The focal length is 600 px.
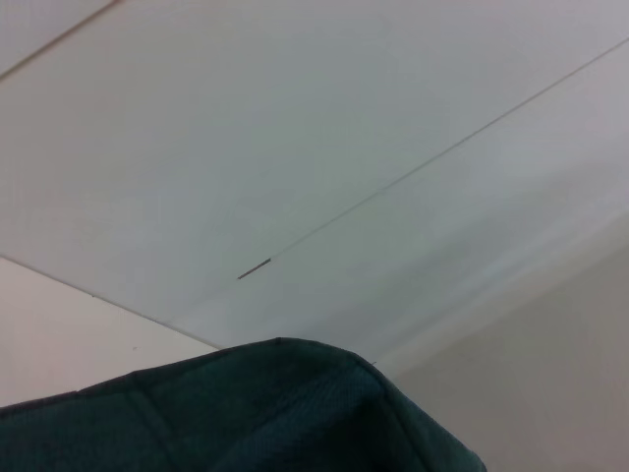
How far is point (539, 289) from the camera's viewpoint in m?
1.363

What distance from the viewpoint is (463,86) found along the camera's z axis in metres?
0.543

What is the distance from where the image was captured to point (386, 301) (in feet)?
3.157

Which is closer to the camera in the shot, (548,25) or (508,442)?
(548,25)

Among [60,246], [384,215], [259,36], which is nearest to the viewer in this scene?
[259,36]

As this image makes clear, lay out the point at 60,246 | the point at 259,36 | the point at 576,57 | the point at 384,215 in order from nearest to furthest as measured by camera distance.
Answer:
the point at 259,36, the point at 60,246, the point at 576,57, the point at 384,215

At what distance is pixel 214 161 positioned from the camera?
0.475 m

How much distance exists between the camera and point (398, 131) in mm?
556

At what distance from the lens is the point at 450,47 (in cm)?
48.7

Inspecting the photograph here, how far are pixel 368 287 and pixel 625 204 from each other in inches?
21.64

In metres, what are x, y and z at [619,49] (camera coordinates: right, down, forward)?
(0.318, -0.193, 0.617)

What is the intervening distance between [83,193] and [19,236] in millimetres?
59

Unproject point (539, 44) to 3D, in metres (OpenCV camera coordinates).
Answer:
(0.207, -0.174, 0.542)

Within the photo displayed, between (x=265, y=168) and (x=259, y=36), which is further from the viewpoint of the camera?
(x=265, y=168)

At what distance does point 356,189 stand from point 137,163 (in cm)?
24.7

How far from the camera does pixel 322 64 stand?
1.432 feet

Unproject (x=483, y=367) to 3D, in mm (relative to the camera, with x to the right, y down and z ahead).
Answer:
(413, 304, 1421)

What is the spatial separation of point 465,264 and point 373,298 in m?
0.169

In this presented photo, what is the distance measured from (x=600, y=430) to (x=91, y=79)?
135.2 cm

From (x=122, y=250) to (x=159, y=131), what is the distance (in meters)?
0.143

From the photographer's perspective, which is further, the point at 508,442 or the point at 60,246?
the point at 508,442

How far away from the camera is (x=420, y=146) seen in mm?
596

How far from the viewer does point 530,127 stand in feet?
2.199
